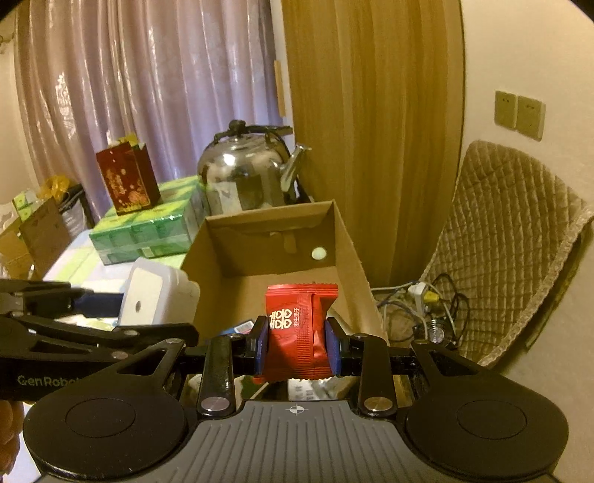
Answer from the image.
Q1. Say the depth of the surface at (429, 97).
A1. approx. 551 mm

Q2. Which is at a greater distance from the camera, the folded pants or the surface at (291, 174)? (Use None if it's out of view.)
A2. None

